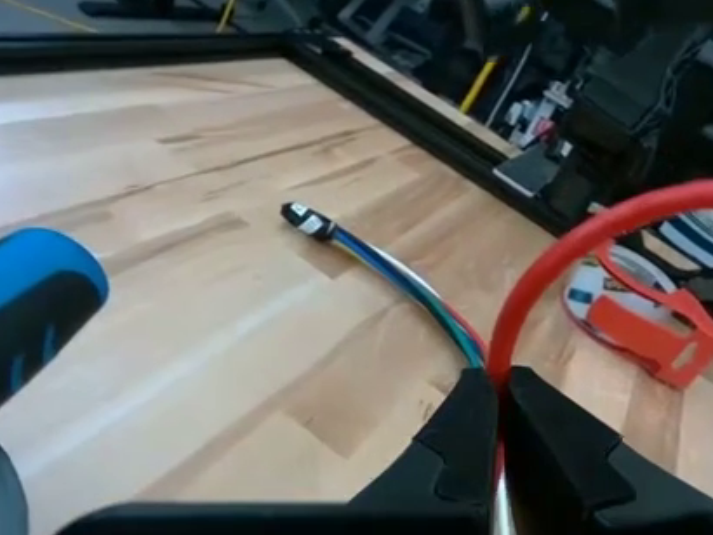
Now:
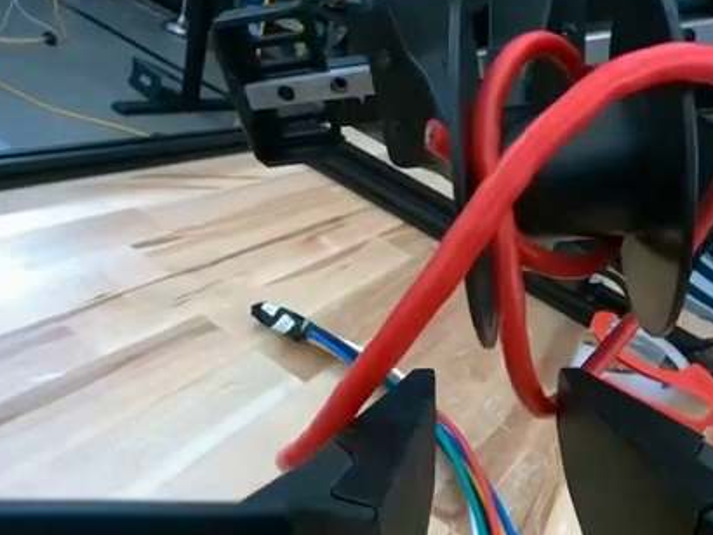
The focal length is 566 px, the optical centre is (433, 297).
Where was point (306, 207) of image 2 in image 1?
[319, 119]
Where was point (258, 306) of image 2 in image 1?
[287, 205]
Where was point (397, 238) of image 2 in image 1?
[406, 157]
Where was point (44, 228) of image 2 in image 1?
[69, 116]
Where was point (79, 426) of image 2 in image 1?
[131, 301]
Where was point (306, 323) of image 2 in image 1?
[333, 226]
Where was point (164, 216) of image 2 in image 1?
[182, 115]
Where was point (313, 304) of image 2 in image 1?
[334, 211]
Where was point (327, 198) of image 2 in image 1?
[338, 113]
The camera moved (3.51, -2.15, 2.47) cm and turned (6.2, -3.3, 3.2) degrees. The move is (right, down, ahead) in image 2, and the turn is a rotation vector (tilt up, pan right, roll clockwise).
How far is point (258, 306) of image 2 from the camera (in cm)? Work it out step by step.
Match in image 1: (287, 205)
Lens distortion: small
Corrected for the turn = (287, 205) rotated by (-6.2, 3.3, -3.2) degrees = (320, 275)
Parallax in x = 320 - 258 = 62 px
Pixels from centre = 320 - 433 = -113 px
Depth = (focal length * move right - pixels from centre * move ahead) / parallax = (566 * 3.51 - (-113) * 2.47) / 62 = (1986.66 - (-279.11)) / 62 = 2265.77 / 62 = 36.5 cm
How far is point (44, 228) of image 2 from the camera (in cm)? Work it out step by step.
Match in image 1: (69, 116)
Lens distortion: small
Corrected for the turn = (69, 116) rotated by (-6.2, 3.3, -3.2) degrees = (115, 205)
Parallax in x = 115 - 44 = 71 px
Pixels from centre = 115 - 433 = -318 px
Depth = (focal length * move right - pixels from centre * move ahead) / parallax = (566 * 3.51 - (-318) * 2.47) / 71 = (1986.66 - (-785.46)) / 71 = 2772.12 / 71 = 39.0 cm
